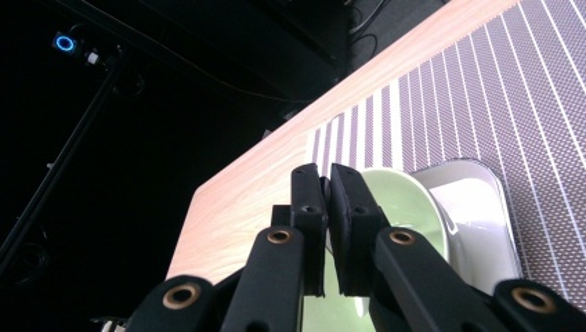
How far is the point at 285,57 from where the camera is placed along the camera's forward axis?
1.568m

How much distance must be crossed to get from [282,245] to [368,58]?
1.741 meters

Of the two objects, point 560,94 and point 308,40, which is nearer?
point 560,94

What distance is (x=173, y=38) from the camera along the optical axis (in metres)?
1.444

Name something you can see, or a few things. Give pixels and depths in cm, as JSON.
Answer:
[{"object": "bowl", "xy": [394, 201], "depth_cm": 20.7}]

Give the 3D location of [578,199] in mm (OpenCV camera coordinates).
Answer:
(155, 18, 162)

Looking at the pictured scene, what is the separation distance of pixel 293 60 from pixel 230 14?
385 millimetres

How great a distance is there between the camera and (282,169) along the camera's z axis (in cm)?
45.8

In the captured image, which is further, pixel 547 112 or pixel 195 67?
pixel 195 67

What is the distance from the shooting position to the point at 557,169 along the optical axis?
0.574 ft

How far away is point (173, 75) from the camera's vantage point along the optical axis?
148.1cm

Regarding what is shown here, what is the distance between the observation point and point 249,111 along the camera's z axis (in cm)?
174.4

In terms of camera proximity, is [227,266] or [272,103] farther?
[272,103]

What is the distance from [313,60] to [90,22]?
1017mm

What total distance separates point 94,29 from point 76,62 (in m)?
0.165

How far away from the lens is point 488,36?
252 millimetres

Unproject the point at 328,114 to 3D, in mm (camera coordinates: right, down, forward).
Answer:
(49, -72, 418)

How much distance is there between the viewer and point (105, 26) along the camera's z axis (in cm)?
126.0
